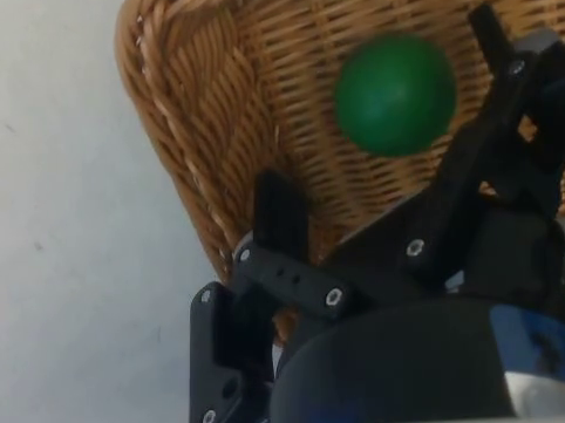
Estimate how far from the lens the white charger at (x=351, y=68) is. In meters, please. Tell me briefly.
No white charger in view, so I can't say.
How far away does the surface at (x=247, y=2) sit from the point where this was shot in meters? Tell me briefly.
The camera is 0.258 meters from the surface at (x=247, y=2).
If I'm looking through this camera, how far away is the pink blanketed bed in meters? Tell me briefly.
I'd need a view that shows the pink blanketed bed, and this one doesn't.
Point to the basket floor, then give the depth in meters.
(x=209, y=62), 0.250 meters
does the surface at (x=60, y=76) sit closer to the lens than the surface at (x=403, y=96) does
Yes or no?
No.
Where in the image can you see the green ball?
(x=394, y=93)
